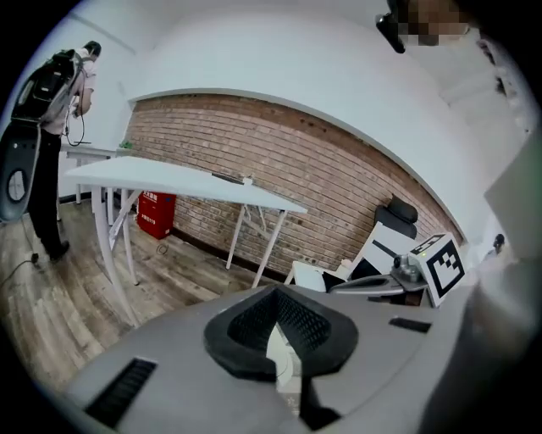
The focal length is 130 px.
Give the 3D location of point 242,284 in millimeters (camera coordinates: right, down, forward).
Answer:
(-244, 546, 967)

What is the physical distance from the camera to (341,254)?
3.466ft

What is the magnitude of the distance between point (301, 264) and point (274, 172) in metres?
0.698

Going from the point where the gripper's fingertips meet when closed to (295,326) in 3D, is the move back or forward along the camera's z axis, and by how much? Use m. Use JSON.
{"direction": "back", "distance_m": 0.033}

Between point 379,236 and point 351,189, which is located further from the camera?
point 351,189

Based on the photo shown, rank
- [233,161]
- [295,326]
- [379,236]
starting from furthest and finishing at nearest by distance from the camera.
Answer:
[233,161] → [379,236] → [295,326]

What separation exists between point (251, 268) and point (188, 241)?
709 mm

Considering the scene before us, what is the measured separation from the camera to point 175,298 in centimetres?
60.8

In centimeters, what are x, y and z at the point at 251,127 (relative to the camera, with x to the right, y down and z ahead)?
(-16.5, -73.1, 89.9)

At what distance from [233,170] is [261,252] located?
2.441 feet

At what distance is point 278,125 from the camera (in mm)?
880

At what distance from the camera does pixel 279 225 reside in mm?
714

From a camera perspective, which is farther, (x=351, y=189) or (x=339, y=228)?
(x=339, y=228)

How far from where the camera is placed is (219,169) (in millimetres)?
995

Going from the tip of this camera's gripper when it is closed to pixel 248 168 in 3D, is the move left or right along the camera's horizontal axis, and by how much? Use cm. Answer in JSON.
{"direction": "left", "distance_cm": 19.8}

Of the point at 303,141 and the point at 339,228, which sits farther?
the point at 339,228

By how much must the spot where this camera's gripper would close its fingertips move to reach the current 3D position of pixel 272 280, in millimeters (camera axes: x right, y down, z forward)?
(-9, 539, 1034)

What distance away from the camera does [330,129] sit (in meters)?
0.845

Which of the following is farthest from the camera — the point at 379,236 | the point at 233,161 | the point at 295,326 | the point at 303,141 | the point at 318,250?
the point at 318,250

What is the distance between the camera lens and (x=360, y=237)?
100.7cm

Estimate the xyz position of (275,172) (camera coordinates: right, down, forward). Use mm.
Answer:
(26, -356, 964)

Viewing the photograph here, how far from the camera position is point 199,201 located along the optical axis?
1.073 m

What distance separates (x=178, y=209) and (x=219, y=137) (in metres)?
0.801

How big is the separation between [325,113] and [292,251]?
1.114m

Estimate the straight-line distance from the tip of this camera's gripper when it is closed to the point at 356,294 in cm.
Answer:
11.4

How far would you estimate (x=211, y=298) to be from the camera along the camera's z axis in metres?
0.731

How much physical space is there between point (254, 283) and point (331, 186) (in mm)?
927
